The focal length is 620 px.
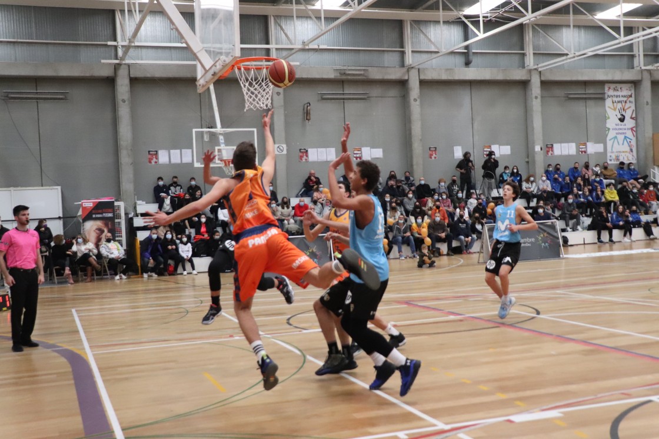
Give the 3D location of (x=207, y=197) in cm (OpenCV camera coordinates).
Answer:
(-90, -16, 464)

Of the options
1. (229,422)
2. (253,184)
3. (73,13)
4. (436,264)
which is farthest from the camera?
(73,13)

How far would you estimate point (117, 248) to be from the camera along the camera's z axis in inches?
695

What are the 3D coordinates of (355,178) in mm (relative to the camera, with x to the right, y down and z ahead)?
(197, -318, 4812)

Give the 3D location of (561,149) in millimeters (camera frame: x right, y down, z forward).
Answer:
(9960, -3012, 26844)

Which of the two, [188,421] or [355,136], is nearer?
[188,421]

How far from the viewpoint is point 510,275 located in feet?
43.7

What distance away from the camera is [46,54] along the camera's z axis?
21047 millimetres

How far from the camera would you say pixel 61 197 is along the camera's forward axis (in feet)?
68.1

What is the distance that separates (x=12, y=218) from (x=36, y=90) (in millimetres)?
4682

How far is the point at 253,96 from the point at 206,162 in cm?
1143

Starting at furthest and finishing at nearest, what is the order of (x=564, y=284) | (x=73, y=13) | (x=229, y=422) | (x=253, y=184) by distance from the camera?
(x=73, y=13), (x=564, y=284), (x=253, y=184), (x=229, y=422)

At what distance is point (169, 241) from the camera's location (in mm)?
17656

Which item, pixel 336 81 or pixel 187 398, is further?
pixel 336 81

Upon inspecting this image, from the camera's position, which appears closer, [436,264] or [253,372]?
[253,372]

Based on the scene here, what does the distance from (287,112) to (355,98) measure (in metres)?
2.83

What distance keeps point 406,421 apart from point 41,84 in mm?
20587

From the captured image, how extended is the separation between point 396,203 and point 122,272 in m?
9.00

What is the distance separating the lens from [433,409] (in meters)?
4.34

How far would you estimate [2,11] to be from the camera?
2034cm

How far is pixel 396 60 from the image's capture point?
2500 cm

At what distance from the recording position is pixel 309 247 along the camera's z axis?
16250 millimetres

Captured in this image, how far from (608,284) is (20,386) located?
31.2ft
